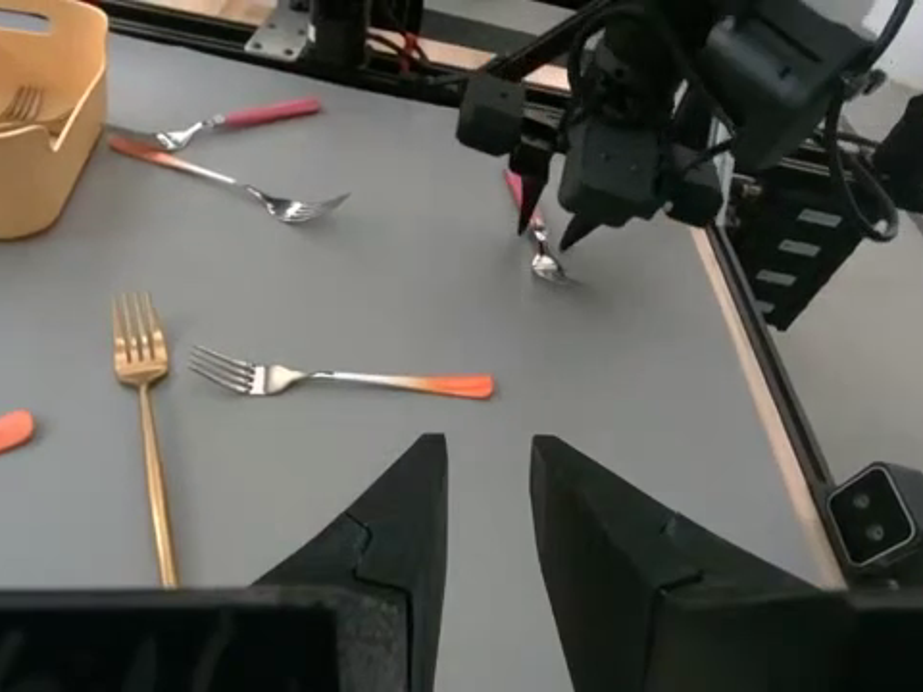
How far forward until the jaws are level with the gold fork handle at <156, 496>?
1: 9.4 cm 2: 15.1 cm 3: 5.8 cm 4: 24.3 cm
=> 2
How far forward along the tool axis does the orange-handled fork at <2, 433> sit relative to the gripper's fingertips?
1: 16.9 cm 2: 8.1 cm
=> 1
Should the TCP slide left or right to align with the gold fork handle at <156, 496>?
1: left 2: right
=> 1
